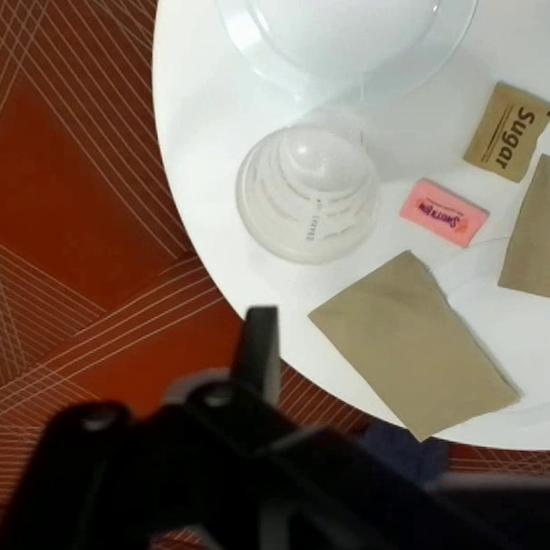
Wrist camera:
Q1. How wide does the hand have to open to take the brown sugar packet at (x=510, y=131)?
A1. Just about 4.5 cm.

Q2. i need the depth for the brown sugar packet at (x=510, y=131)
A2. I'd estimate 49.4 cm.

